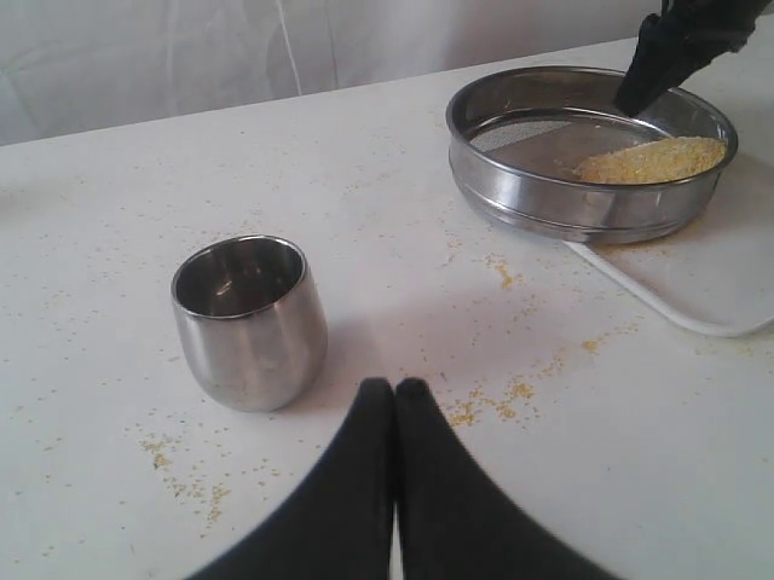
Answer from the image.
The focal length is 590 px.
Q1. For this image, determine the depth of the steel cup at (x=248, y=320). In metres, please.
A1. 0.263 m.

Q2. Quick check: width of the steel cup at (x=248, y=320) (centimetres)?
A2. 6.8 cm.

